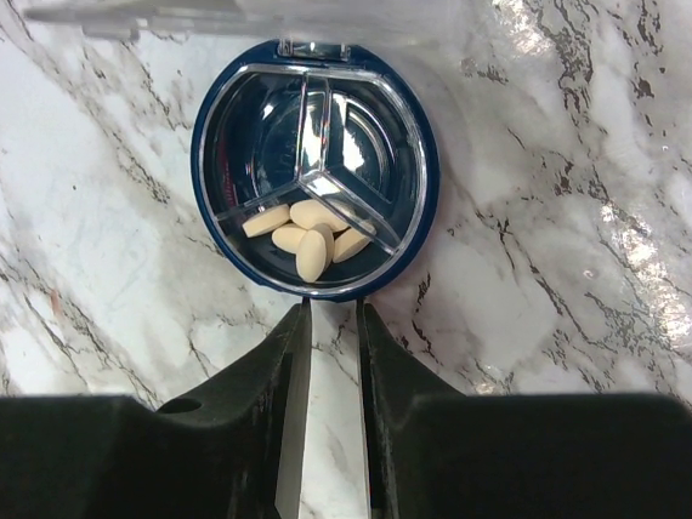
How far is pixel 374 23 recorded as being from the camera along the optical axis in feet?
0.423

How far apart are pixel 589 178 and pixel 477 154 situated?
0.029 metres

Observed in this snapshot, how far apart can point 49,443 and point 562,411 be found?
1.38 inches

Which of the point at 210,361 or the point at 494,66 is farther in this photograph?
the point at 210,361

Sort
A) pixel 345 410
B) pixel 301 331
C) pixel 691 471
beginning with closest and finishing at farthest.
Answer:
pixel 691 471 → pixel 301 331 → pixel 345 410

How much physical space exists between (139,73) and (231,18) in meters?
0.040

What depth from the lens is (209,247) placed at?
0.170 m

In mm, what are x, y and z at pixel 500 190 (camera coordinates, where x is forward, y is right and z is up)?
(131, 43, 19)

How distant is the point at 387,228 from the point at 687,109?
0.078 m

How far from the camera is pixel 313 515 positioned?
0.630 feet

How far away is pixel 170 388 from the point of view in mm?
198

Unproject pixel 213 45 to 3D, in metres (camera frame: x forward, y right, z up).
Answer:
(0.146, -0.041, 0.066)

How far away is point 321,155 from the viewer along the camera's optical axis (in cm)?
13.5

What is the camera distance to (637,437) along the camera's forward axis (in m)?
0.031

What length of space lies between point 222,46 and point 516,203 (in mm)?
100

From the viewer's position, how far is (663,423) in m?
0.032

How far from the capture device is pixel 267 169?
0.143 metres

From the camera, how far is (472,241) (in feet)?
0.453

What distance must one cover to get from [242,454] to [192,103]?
13.0 centimetres

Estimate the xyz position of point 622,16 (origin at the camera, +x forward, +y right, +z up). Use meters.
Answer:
(0.110, 0.066, 0.058)

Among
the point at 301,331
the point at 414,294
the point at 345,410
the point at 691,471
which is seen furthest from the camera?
the point at 345,410

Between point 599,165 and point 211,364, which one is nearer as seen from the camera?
point 599,165

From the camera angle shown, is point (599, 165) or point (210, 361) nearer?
point (599, 165)
